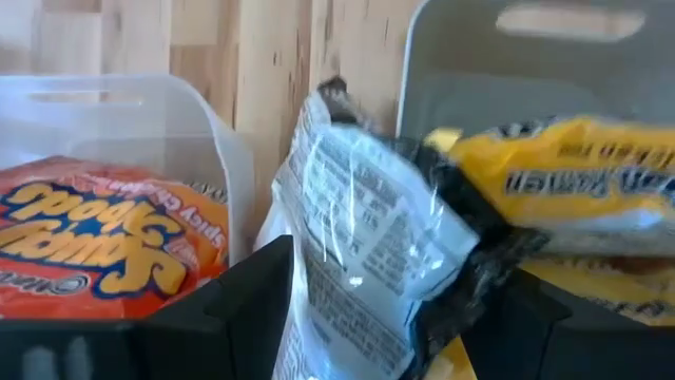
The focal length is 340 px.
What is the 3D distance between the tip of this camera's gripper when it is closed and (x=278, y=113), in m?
0.131

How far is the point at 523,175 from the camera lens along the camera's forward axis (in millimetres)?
90

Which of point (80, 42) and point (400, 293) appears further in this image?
point (80, 42)

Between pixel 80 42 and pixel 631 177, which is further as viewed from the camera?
pixel 80 42

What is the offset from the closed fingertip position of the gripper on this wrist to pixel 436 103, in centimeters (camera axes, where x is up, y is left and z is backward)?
(7.3, -4.8, -9.7)

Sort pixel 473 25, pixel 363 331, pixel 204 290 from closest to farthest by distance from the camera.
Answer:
pixel 204 290 → pixel 363 331 → pixel 473 25

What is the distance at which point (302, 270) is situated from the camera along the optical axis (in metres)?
0.093

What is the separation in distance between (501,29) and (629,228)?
0.157 meters

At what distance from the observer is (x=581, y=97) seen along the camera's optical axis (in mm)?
204

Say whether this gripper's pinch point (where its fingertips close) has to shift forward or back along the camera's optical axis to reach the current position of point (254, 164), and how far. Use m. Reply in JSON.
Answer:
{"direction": "forward", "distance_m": 0.102}

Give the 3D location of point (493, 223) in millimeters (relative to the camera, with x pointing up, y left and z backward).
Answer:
(-7, -35, -77)

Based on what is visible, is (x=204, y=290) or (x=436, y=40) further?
(x=436, y=40)

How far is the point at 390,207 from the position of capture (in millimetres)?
81

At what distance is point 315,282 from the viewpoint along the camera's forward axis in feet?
0.303

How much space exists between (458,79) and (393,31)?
4.9 centimetres

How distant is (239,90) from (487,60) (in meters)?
0.153

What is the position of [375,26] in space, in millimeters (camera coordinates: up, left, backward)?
(102, -22, -209)

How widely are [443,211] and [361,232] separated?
0.070 feet

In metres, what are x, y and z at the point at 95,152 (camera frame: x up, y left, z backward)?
(0.025, 0.154, -0.213)

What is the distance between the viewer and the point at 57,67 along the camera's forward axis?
8.46 inches

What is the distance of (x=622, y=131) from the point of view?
9.0 cm

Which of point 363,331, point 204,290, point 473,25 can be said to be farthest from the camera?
point 473,25

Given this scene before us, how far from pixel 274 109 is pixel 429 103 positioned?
9.5cm

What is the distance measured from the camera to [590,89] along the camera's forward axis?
0.204 m

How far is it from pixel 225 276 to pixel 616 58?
0.253 metres

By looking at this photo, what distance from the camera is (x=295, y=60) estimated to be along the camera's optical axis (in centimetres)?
21.0

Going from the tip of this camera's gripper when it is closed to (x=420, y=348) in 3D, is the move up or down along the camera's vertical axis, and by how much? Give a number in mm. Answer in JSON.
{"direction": "down", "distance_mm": 18}
